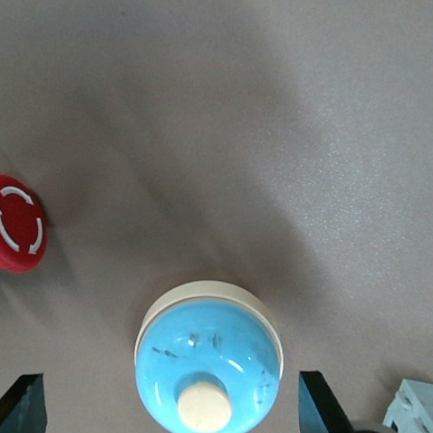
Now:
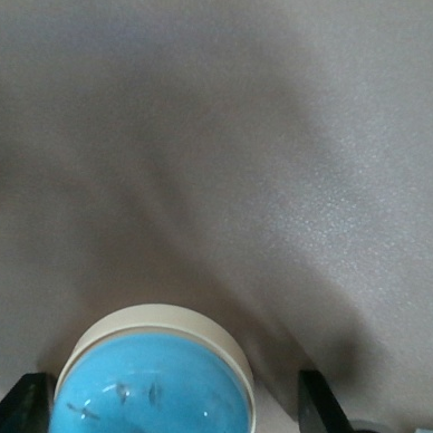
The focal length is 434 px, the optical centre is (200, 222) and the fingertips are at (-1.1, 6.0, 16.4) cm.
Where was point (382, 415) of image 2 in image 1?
[377, 368]
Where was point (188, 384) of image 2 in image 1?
[237, 336]
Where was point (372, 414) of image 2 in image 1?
[369, 368]
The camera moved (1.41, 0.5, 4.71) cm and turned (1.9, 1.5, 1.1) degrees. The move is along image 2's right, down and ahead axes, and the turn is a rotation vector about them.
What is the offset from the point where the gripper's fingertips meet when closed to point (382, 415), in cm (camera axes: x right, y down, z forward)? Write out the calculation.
Same point in image 1: (377, 368)
Lens distortion: small
Without the rotation = (377, 368) rotated by (-1.9, -1.5, -1.1) degrees = (369, 379)
Shift in y = 379 - 415 = -36 px
Pixels from centre = 379 - 222 = 157 px
Depth = (focal length · move down - pixels from centre · move ahead) / shift = (434 · 0.5 - 157 · 4.71) / (-36) = (217 - 739.47) / (-36) = -522.47 / (-36) = 14.5 cm
Right of the camera = (x - centre x) · depth / focal length = (382 - 200) · 14.5 / 434 = 6.1 cm
Down from the camera = (y - centre y) · depth / focal length = (415 - 222) · 14.5 / 434 = 6.4 cm
From the fingertips = (right, down, depth) - fingertips = (6.1, 6.4, 14.5) - (-1.1, 6.0, 16.4) = (7.2, 0.4, -1.9) cm
Between the fingers? no
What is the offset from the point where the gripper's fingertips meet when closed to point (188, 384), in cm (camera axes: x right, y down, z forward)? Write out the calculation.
Same point in image 1: (237, 336)
Lens distortion: small
Without the rotation = (237, 336) rotated by (-1.9, -1.5, -1.1) degrees = (228, 351)
Shift in x = 228 - 188 = 40 px
Pixels from centre = 228 - 200 = 28 px
Depth = (focal length · move right - pixels from centre · move ahead) / shift = (434 · 1.41 - 28 · 4.71) / 40 = (611.94 - 131.88) / 40 = 480.06 / 40 = 12.0 cm
Right of the camera = (x - centre x) · depth / focal length = (188 - 200) · 12.0 / 434 = -0.3 cm
Down from the camera = (y - centre y) · depth / focal length = (384 - 222) · 12.0 / 434 = 4.5 cm
From the fingertips = (right, down, depth) - fingertips = (-0.3, 4.5, 12.0) - (-1.1, 6.0, 16.4) = (0.8, -1.5, -4.4) cm
Between the fingers? no
